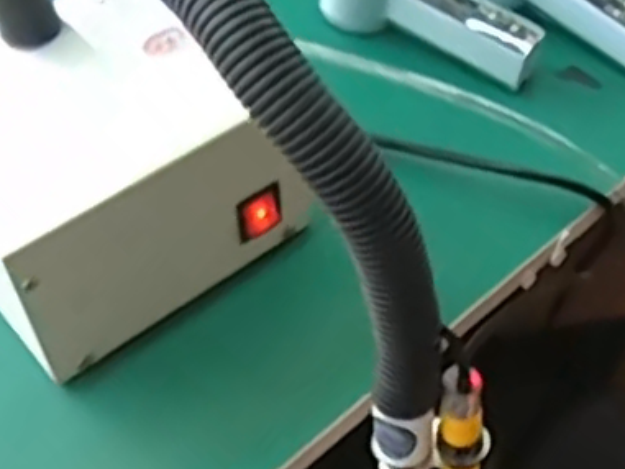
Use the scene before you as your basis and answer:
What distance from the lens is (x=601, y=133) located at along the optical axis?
24.05 inches

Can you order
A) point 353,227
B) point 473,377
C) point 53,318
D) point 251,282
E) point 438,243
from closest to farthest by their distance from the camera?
point 353,227, point 473,377, point 53,318, point 251,282, point 438,243

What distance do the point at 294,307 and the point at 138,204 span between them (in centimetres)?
12.1

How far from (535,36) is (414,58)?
0.287 ft

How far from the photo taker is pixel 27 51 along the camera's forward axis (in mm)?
477

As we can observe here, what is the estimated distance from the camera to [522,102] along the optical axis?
608mm

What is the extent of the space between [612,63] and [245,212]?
0.886 feet

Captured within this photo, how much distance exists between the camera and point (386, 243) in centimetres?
36.2

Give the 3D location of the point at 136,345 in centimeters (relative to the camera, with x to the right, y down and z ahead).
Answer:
(-9.0, 5.7, 51.4)

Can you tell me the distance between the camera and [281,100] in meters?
0.343

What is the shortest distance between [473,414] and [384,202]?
121mm

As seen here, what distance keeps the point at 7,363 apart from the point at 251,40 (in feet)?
0.965

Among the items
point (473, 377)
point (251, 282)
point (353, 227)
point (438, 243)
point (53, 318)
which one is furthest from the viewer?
point (438, 243)

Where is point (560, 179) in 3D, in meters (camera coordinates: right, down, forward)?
(0.139, -0.031, 0.545)

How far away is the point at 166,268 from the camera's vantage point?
49.6cm

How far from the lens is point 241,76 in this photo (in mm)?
342

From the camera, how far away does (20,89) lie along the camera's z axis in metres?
0.481

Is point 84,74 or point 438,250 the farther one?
point 438,250

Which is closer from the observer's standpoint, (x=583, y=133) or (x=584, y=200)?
(x=584, y=200)

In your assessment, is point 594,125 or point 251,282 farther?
point 594,125

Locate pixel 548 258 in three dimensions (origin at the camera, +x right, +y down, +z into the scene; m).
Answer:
(0.133, 0.013, 0.547)

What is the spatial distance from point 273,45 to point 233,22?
15 mm

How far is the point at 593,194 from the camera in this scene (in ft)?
1.790
